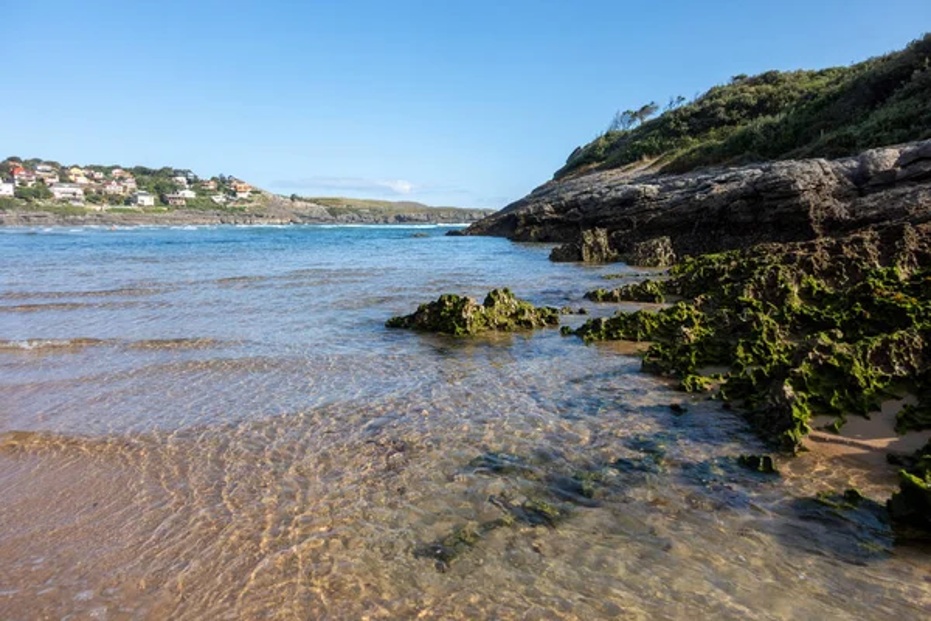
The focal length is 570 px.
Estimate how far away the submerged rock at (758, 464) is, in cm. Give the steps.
Endpoints: (738, 463), (775, 464)
Physical span ≈ 29.6 cm
Span in pixels = √((775 − 738)² + (464 − 463)²) = 37 px
Distance from the camera = focal length × physical span / span in pixels = 570 × 29.6 / 37 = 456.0 cm
